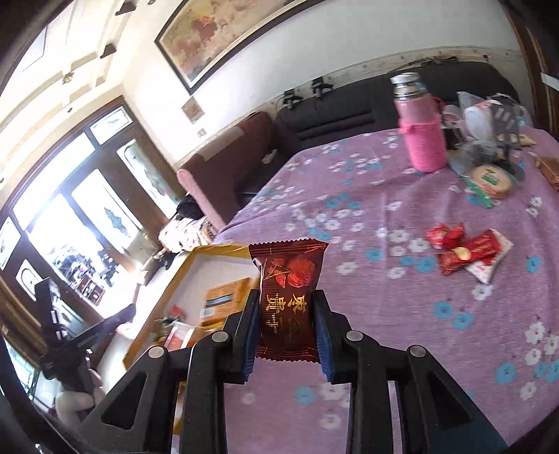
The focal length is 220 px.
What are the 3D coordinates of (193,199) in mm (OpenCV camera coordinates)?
(-882, -391, 1901)

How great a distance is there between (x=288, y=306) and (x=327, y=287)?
185mm

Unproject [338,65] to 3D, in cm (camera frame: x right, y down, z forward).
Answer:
(38.9, -129.0, 115.6)

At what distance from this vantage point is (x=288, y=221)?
42.4 cm

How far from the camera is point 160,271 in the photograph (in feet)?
8.674

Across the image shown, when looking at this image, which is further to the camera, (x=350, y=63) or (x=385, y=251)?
(x=350, y=63)

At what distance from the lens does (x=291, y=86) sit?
1.450 meters

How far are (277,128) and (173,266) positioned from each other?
2.079 metres

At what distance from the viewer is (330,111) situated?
1250mm

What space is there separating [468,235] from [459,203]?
0.218 feet

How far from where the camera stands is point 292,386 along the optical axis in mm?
199

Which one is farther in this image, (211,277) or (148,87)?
(148,87)

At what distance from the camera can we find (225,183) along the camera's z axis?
57.01 inches

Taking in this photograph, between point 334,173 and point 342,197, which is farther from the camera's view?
point 334,173

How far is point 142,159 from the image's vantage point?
8.453 feet

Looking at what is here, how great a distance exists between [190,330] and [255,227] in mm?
263

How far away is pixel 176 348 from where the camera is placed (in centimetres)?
26.0

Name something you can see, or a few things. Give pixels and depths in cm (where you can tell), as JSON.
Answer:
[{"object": "pink flask", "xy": [421, 133], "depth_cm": 27.7}, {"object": "dark red rose-printed snack packet", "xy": [288, 297], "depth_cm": 10.7}, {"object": "box", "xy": [195, 265], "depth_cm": 45.1}, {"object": "purple flowered tablecloth", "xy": [384, 297], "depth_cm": 22.4}, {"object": "round biscuit pack", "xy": [491, 180]}]
